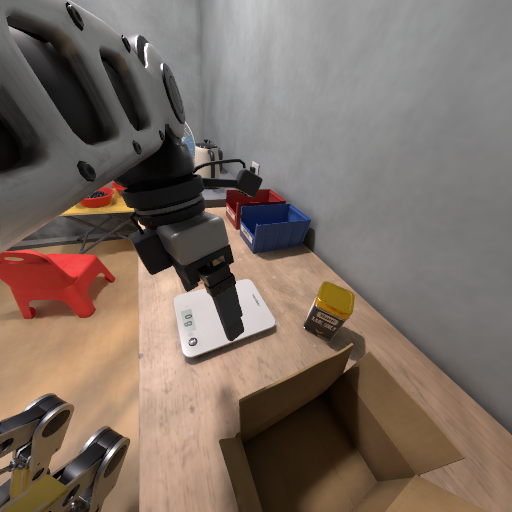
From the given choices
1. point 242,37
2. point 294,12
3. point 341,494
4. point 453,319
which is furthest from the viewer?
point 242,37

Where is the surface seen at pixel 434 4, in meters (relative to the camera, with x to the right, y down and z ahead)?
(0.342, -0.483, 0.360)

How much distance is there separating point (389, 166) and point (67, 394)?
5.594 feet

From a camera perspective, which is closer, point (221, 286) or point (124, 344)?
point (221, 286)

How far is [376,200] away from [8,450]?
121.4 cm

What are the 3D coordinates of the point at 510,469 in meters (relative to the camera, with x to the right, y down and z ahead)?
(0.432, 0.363, 0.319)

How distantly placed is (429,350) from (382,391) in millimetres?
323

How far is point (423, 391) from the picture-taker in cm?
39.9

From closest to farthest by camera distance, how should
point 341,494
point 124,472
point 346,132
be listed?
1. point 341,494
2. point 346,132
3. point 124,472

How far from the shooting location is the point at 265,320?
46.2cm

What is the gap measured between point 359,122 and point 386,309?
0.532m

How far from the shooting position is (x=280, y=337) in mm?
451

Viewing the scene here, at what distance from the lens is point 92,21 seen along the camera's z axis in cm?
7.1

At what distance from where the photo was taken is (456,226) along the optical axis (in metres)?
0.383

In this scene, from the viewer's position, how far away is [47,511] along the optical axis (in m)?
0.402

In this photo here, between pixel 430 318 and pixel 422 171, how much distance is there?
1.121 ft

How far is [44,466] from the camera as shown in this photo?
2.074 feet

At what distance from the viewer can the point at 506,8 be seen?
0.963 feet

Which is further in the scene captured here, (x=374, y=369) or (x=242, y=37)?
(x=242, y=37)

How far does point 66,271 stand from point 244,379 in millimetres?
1545

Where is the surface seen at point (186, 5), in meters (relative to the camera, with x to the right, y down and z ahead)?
(-0.522, -1.882, 1.411)

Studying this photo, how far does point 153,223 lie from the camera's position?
0.158m

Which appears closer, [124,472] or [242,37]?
[124,472]
